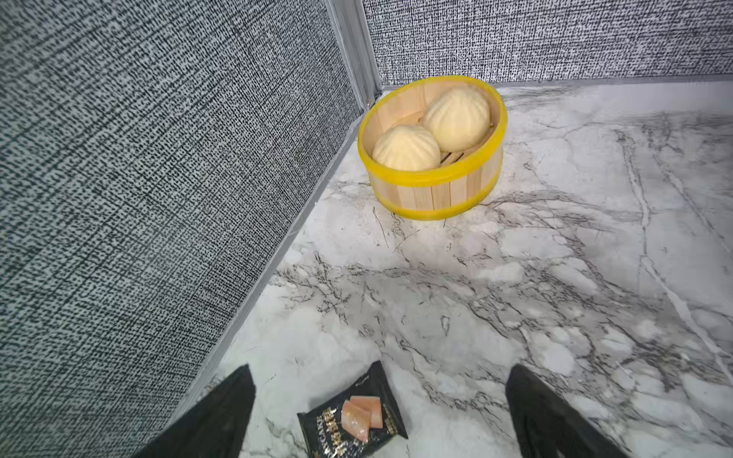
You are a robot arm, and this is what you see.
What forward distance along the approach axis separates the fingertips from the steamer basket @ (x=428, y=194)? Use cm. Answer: The steamer basket @ (x=428, y=194) is 18.1 centimeters ahead.
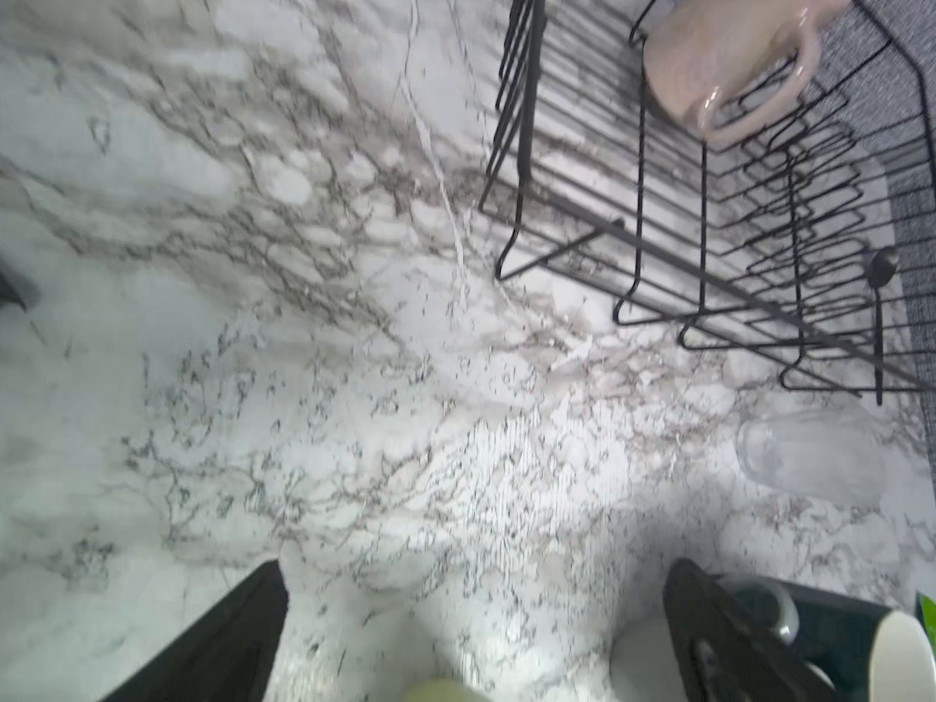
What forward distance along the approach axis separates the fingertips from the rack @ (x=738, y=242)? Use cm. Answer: The rack @ (x=738, y=242) is 34.2 centimeters ahead.
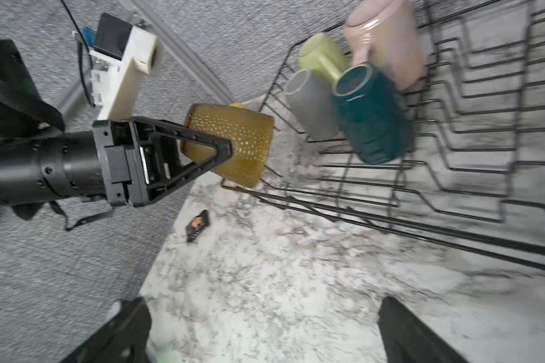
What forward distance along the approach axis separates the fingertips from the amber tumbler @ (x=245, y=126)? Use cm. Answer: The amber tumbler @ (x=245, y=126) is 15.5 centimeters ahead.
